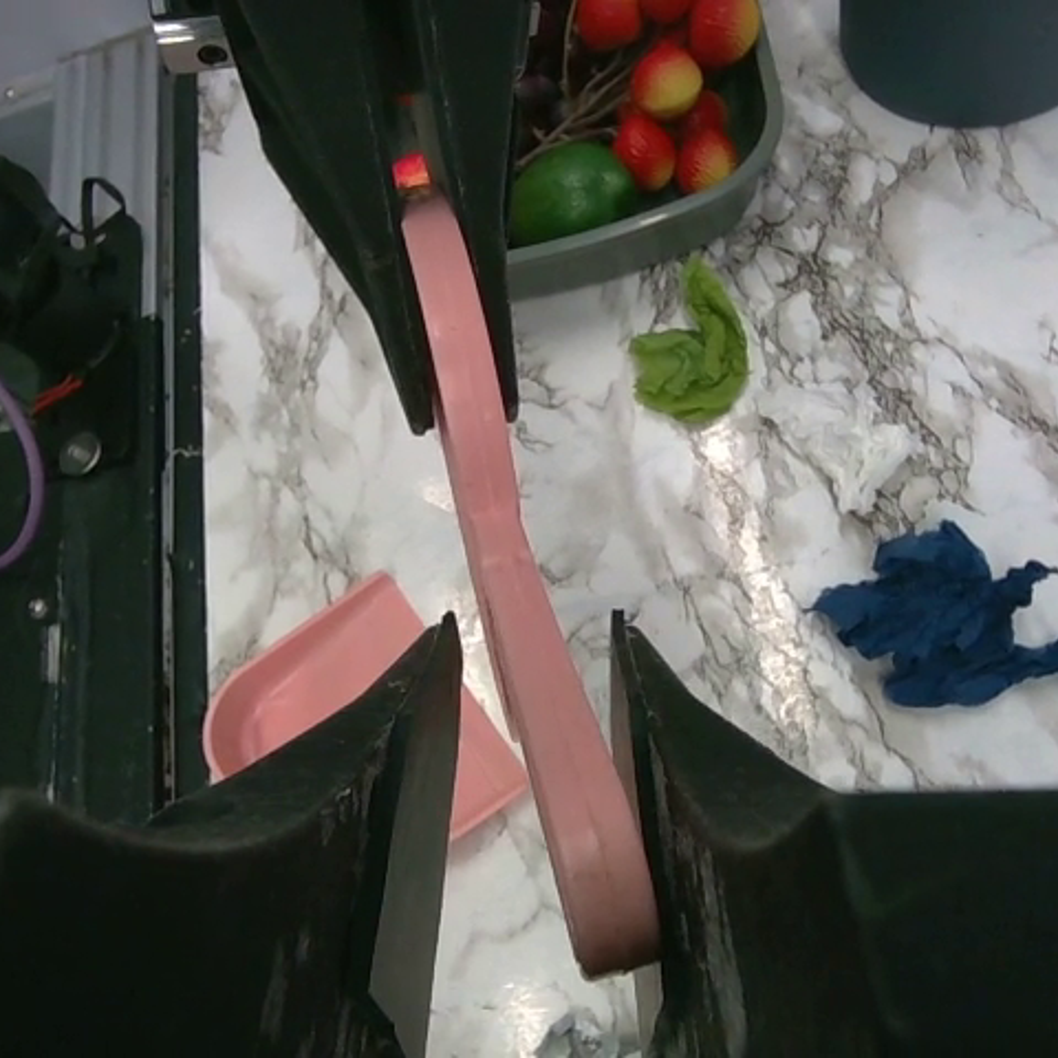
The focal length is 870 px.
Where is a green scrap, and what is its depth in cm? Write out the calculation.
Position in the image: (693, 373)
Edge pixels: (656, 409), (730, 304)
Apparent size = √((730 - 656)² + (409 - 304)²) = 128 px
Real size ≈ 6.8 cm
Distance = focal length · real size / apparent size = 870 · 6.8 / 128 = 46.2 cm
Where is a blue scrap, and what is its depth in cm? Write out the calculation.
Position in the image: (933, 611)
Edge pixels: (952, 704), (954, 526)
Apparent size = √((954 - 952)² + (704 - 526)²) = 178 px
Real size ≈ 8.4 cm
Distance = focal length · real size / apparent size = 870 · 8.4 / 178 = 41.1 cm
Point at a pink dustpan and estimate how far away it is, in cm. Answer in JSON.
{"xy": [336, 655], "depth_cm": 46.9}
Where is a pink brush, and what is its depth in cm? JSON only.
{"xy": [591, 832], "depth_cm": 9.0}
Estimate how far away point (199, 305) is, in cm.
58.0
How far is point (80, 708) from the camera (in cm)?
49.5
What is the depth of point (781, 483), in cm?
44.7
